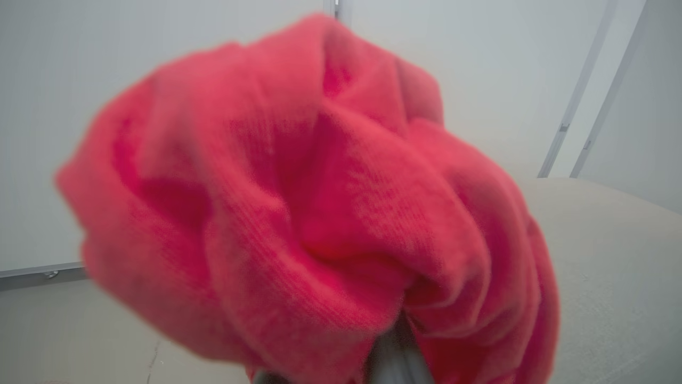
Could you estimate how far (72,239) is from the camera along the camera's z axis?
66.7cm

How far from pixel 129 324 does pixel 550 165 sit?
146.7 cm

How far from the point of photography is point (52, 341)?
54.4 cm

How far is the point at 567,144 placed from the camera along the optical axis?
1004 mm

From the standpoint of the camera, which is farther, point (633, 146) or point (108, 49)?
point (633, 146)

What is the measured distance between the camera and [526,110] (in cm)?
91.1

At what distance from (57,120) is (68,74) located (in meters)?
0.107

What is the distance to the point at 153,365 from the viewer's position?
1.701 ft

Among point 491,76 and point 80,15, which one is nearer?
point 80,15

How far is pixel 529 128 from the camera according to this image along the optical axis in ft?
3.120

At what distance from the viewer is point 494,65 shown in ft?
2.652

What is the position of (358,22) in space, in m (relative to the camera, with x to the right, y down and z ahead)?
(0.049, -0.424, 0.654)

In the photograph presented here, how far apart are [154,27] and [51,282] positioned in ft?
2.448

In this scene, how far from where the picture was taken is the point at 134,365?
516mm

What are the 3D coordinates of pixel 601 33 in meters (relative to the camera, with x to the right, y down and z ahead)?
(0.878, -0.528, 0.824)

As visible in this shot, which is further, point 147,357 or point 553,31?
point 553,31

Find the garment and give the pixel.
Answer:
(319, 213)

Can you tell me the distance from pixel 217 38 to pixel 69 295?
29.96 inches
